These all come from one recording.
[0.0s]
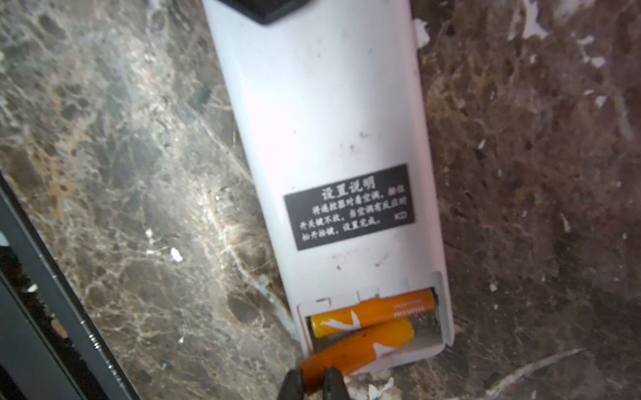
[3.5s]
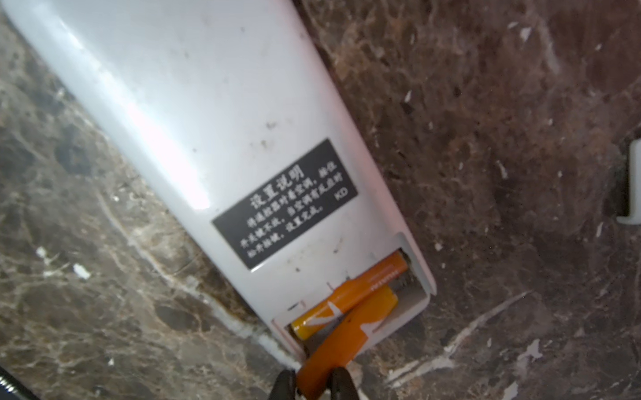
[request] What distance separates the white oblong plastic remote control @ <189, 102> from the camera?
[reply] Estimated at 68 millimetres.
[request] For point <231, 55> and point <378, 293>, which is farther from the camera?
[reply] Point <378, 293> is deeper.
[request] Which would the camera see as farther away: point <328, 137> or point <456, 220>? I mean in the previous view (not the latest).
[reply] Point <456, 220>, it's more distant.
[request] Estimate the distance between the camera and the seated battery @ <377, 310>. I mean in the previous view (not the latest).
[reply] I'd say 95 millimetres.
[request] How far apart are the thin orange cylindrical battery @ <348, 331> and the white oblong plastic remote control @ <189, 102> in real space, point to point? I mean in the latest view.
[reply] Around 75 millimetres, point to point.
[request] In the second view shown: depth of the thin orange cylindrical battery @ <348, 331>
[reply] 92 millimetres, roughly.
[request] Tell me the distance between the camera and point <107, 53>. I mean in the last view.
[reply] Its depth is about 62 millimetres.
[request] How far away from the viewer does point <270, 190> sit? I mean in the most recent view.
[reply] 77 millimetres from the camera.
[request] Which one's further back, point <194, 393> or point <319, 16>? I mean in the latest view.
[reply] Point <194, 393>.
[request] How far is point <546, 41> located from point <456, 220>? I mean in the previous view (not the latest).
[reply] Approximately 61 millimetres.
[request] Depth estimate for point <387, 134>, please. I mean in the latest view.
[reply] Looks like 99 millimetres.
